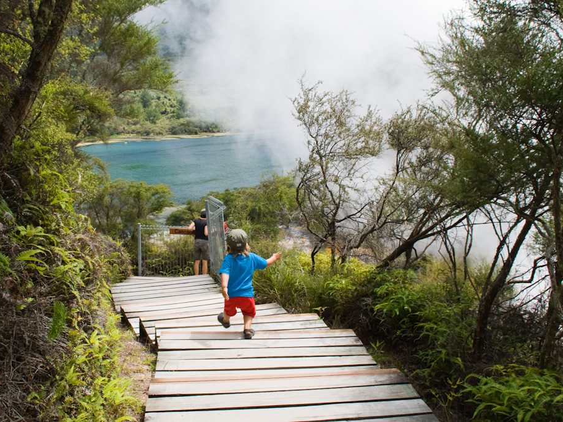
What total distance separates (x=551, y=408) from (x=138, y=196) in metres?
13.7

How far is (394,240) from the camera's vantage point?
27.4 feet

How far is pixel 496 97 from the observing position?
3483mm

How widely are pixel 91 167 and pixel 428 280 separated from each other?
7.27m

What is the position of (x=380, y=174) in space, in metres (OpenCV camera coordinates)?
(1.83, -0.67, 8.56)

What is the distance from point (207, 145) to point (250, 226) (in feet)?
64.0

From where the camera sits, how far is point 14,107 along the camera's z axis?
11.7ft

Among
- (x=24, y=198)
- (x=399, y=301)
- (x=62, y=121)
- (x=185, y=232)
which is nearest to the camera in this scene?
(x=24, y=198)

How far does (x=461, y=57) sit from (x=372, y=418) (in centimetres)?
306

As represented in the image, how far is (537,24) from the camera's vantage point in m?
3.65

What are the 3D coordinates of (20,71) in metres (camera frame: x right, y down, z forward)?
(-2.11, -1.13, 3.82)

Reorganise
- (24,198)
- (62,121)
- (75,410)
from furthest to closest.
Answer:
(62,121) → (24,198) → (75,410)

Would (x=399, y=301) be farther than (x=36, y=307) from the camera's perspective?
Yes

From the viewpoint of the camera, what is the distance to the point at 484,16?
3.98 metres

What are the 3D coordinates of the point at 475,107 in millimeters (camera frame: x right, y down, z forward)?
(1615, -864, 3850)

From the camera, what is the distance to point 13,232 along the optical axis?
11.6ft

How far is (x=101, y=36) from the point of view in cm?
1304

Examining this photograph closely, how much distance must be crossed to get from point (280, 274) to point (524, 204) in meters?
3.38

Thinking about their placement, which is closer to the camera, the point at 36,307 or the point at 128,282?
the point at 36,307

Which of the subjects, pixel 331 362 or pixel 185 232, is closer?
pixel 331 362

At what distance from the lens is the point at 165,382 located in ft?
10.9

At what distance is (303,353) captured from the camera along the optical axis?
406cm

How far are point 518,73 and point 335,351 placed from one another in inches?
107
